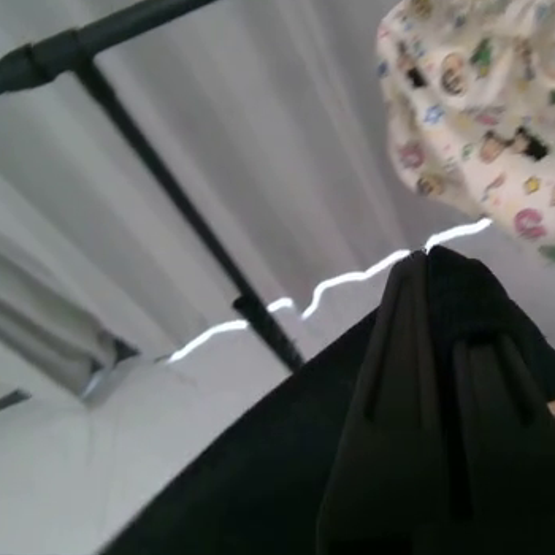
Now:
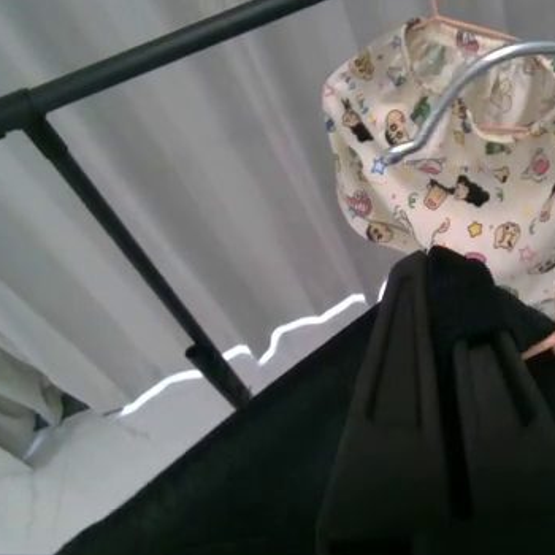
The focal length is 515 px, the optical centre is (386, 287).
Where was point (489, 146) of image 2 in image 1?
[553, 95]
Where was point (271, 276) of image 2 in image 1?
[316, 230]
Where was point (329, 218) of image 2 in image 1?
[376, 171]
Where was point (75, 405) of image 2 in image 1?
[128, 349]
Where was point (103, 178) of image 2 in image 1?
[152, 127]
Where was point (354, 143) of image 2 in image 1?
[407, 89]
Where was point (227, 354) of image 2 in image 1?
[271, 306]
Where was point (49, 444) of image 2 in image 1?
[105, 386]
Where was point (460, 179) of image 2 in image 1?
[519, 131]
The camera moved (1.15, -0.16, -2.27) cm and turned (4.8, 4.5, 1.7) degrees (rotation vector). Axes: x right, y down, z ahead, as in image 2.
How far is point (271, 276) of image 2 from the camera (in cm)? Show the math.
Same point in image 1: (316, 230)
Lens distortion: small
With the camera's turn undone = (316, 230) rotated by (-4.8, -4.5, -1.7) degrees = (274, 276)
Parallax in x = 274 - 271 = 3 px, too small to triangulate
Depth ≈ 163.5 cm
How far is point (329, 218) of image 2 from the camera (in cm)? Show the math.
Same point in image 1: (376, 171)
Lens distortion: small
With the camera's turn undone = (376, 171) rotated by (-4.8, -4.5, -1.7) degrees = (333, 216)
Parallax in x = 333 - 329 = 4 px, too small to triangulate
Depth ≈ 155.9 cm
